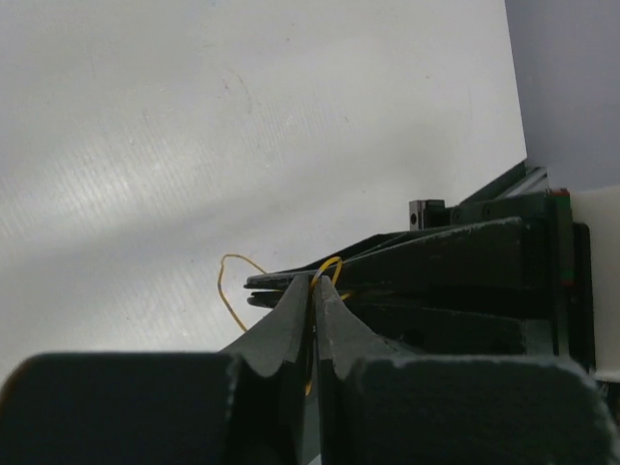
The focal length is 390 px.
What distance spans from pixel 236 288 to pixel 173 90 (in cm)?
17.9

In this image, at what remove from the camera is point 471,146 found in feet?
1.82

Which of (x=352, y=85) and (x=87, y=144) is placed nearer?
(x=87, y=144)

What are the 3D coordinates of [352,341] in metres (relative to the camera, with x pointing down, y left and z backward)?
(0.023, -0.009, -0.083)

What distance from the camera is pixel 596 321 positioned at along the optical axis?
4.70 inches

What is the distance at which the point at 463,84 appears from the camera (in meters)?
0.53

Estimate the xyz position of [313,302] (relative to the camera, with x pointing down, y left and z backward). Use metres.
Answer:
(0.021, -0.001, -0.117)

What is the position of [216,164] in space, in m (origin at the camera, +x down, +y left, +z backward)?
(-0.059, 0.082, -0.346)

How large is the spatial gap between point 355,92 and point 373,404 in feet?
1.40

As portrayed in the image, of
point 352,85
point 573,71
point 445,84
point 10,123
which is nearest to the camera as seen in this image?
point 10,123

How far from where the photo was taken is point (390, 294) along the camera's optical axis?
0.507 feet

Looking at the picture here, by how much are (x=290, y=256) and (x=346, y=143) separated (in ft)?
0.44

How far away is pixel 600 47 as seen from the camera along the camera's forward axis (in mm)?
587

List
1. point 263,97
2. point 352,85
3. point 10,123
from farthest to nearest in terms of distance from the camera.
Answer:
point 352,85 > point 263,97 > point 10,123

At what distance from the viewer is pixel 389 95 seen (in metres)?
0.45

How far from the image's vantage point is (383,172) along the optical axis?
0.46 metres

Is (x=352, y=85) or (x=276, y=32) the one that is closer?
(x=276, y=32)

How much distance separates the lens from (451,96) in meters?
0.52

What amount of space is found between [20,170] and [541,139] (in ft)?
2.51

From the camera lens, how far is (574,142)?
2.187ft

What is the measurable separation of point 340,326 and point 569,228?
0.270ft

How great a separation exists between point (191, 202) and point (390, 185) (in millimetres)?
239

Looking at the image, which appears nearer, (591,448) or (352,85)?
(591,448)
